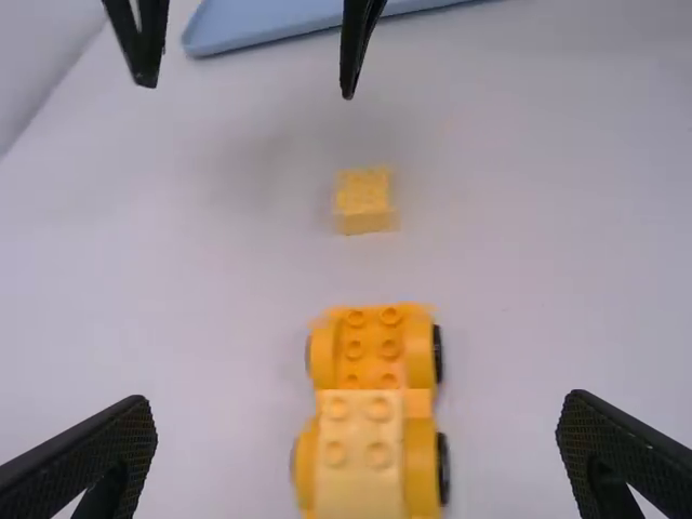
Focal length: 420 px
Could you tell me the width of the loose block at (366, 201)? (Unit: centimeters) 3 centimeters or so.
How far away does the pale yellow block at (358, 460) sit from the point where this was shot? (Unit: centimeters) Roughly 15 centimeters.
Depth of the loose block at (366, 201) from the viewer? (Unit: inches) Close to 10 inches.
